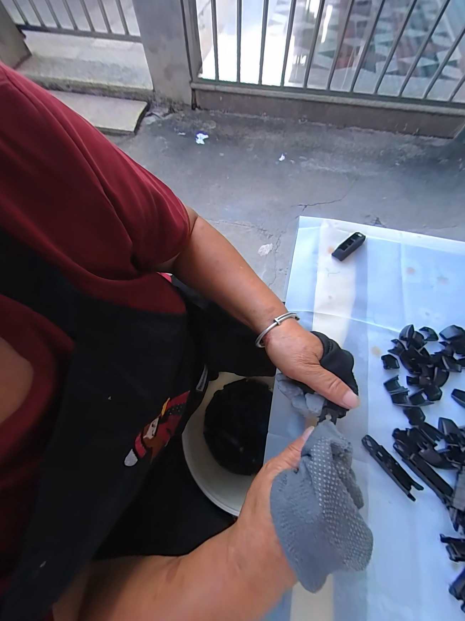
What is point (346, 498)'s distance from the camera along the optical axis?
173 mm

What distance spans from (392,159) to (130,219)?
152.7 cm

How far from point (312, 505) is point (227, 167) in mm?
1353

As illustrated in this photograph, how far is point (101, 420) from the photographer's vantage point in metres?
0.18

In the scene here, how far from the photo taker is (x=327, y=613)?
21.6cm

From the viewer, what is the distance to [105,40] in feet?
4.34

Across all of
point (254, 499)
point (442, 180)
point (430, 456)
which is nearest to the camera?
point (254, 499)

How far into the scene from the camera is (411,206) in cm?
110.2

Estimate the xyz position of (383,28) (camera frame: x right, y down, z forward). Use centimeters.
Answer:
(86.2, -160.9, 133.3)

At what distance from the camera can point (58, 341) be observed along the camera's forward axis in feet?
0.51

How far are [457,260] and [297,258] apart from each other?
27.0 cm

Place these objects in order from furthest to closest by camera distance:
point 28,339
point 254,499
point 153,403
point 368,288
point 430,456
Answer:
point 368,288 > point 430,456 > point 153,403 > point 254,499 > point 28,339

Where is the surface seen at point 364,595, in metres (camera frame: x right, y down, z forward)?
(0.124, 0.268, 0.219)

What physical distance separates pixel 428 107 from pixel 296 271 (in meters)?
1.41

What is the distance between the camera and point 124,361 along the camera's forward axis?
0.636 ft

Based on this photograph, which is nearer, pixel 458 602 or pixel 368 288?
pixel 458 602

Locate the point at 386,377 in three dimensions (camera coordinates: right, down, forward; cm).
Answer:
(20.3, 8.9, 30.9)

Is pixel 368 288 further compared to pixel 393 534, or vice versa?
pixel 368 288

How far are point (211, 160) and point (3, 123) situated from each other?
4.320 ft

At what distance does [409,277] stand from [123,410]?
0.45m

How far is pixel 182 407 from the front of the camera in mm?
288

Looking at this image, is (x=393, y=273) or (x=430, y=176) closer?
(x=393, y=273)

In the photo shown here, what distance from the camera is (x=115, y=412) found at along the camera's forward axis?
0.19m
